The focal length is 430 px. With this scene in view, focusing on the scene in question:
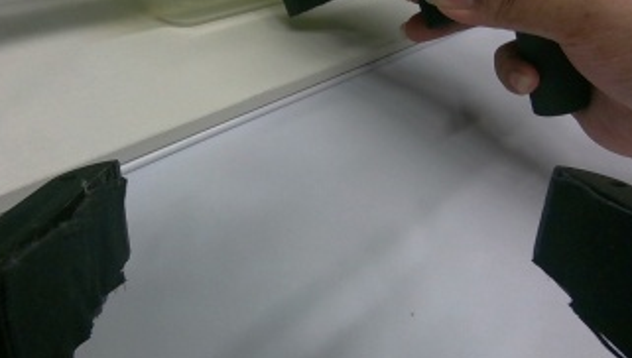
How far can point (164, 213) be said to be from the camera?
0.159m

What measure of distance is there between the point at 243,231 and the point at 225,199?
0.016 meters

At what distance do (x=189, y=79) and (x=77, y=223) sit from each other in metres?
0.134

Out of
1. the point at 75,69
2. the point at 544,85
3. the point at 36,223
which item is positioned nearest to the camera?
the point at 36,223

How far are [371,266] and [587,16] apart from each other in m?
0.123

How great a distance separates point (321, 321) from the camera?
150 mm

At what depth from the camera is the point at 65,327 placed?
0.065m

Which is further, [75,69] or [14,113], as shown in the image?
[75,69]

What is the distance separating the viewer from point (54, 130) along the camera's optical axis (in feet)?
0.498

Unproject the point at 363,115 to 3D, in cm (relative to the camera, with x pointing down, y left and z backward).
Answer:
(-3.4, -2.5, -22.7)

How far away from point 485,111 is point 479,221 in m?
0.088

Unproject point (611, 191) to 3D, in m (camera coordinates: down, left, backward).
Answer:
(0.002, -0.052, -0.078)

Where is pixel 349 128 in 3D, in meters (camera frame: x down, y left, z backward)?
(-0.026, -0.017, -0.218)

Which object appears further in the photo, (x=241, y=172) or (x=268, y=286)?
(x=241, y=172)

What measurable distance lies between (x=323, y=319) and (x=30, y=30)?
176 mm

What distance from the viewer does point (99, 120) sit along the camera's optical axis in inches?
6.32

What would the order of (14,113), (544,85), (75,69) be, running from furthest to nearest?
(544,85) > (75,69) > (14,113)

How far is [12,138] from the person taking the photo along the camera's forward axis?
14.5 cm

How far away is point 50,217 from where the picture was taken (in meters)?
0.063

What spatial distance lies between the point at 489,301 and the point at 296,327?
0.081 metres

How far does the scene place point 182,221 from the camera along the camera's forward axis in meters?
0.159

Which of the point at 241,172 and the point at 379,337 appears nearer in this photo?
the point at 379,337

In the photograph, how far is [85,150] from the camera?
151 millimetres
